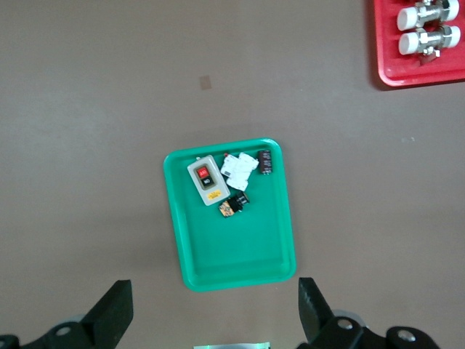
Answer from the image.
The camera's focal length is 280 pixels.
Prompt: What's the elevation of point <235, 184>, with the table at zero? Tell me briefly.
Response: It's 3.5 centimeters up.

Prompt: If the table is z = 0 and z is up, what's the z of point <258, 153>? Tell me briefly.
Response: It's 2.1 centimeters up.

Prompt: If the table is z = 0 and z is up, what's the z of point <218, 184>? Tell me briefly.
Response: Its height is 4.8 centimeters.

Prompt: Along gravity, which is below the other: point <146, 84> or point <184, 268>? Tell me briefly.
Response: Point <146, 84> is lower.

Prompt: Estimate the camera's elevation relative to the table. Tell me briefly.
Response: It's 64.5 centimeters up.

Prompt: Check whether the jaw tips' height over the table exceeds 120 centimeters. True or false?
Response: false

